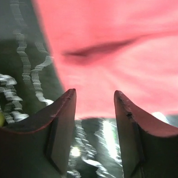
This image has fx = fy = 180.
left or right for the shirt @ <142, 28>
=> Going by the photo, right.
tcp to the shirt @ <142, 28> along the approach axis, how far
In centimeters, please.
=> The shirt @ <142, 28> is 7.1 centimeters ahead.
